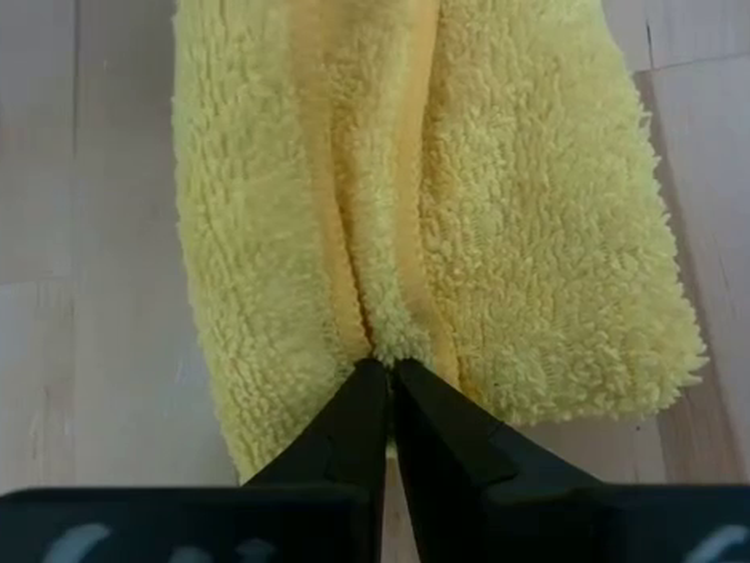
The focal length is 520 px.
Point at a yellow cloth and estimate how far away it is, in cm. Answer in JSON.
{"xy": [421, 207], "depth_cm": 10.5}
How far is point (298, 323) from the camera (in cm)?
10.2
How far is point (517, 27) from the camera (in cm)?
10.4
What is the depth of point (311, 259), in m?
0.102
